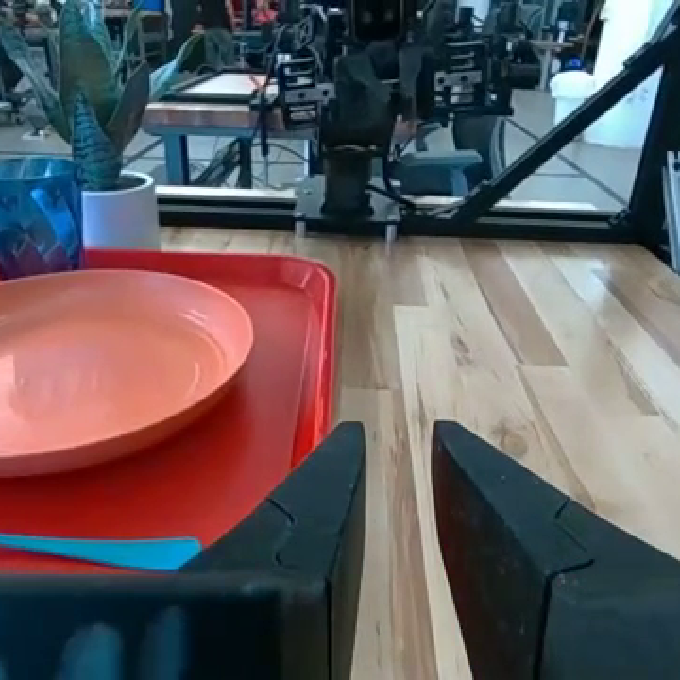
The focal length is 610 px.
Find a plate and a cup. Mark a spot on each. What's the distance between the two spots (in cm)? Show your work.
Plate: at (36, 376), depth ≈ 42.8 cm
Cup: at (25, 191), depth ≈ 47.3 cm
Gap in the image plane ≈ 14.5 cm
Depth gap = 47.3 - 42.8 = 4.5 cm
Distance = √(gap in the image plane² + depth gap²) = √(14.5² + 4.5²) = 15.2 cm
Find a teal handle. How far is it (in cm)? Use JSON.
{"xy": [159, 554], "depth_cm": 29.1}
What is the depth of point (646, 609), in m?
0.045
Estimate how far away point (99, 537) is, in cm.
30.3
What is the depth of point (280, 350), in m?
0.479
